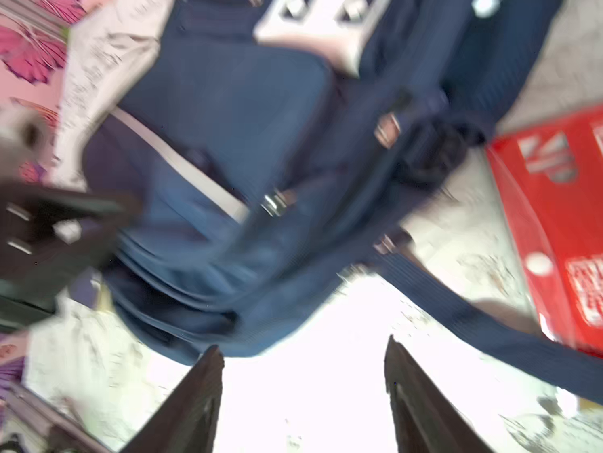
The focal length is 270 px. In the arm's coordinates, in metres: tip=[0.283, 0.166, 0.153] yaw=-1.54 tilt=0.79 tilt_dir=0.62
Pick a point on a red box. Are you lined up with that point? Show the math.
Red box: at (601, 228)
Spot straight below the gripper: (393, 302)
Error right in the picture ~ 0.126 m
Error up in the picture ~ 0.051 m
Picture right, in the arm's axes = (cos(yaw), sin(yaw)) = (cos(-1.54), sin(-1.54)) = (0.031, -1.000)
Picture up, in the arm's axes = (-sin(yaw), cos(yaw)) = (1.000, 0.031)
Move = error right * picture right + error up * picture up = 0.126 * (0.031, -1.000) + 0.051 * (1.000, 0.031) = (0.055, -0.124) m
Goal = tip + move = (0.283, 0.166) + (0.055, -0.124) = (0.338, 0.042) m
Length of the move = sqrt(0.055**2 + (-0.124)**2) = 0.136 m
Lined up (within 0.02 m)? 0.136 >= 0.02, so no
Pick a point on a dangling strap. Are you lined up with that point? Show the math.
Dangling strap: at (507, 333)
Spot straight below the gripper: (393, 302)
Error right in the picture ~ 0.074 m
Error up in the picture ~ -0.011 m
Picture right, in the arm's axes = (cos(yaw), sin(yaw)) = (cos(-1.54), sin(-1.54)) = (0.031, -1.000)
Picture up, in the arm's axes = (-sin(yaw), cos(yaw)) = (1.000, 0.031)
Move = error right * picture right + error up * picture up = 0.074 * (0.031, -1.000) + (-0.011) * (1.000, 0.031) = (-0.009, -0.074) m
Goal = tip + move = (0.283, 0.166) + (-0.009, -0.074) = (0.274, 0.092) m
Length of the move = sqrt((-0.009)**2 + (-0.074)**2) = 0.075 m
Lined up (within 0.02 m)? 0.075 >= 0.02, so no
